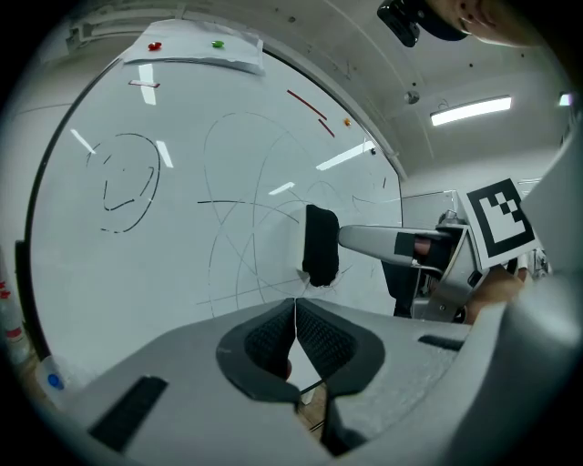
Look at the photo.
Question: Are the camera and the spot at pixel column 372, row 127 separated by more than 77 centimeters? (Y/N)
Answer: Y.

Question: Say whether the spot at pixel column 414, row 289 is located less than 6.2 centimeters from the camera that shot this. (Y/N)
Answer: N.

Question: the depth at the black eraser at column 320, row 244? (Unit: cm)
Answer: 21.4 centimeters or so.

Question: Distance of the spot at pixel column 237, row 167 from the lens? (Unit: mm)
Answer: About 182 millimeters.

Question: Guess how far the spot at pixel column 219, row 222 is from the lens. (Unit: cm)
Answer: It's roughly 16.8 centimeters from the lens.

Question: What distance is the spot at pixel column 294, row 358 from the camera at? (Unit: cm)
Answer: Somewhere near 22.4 centimeters.

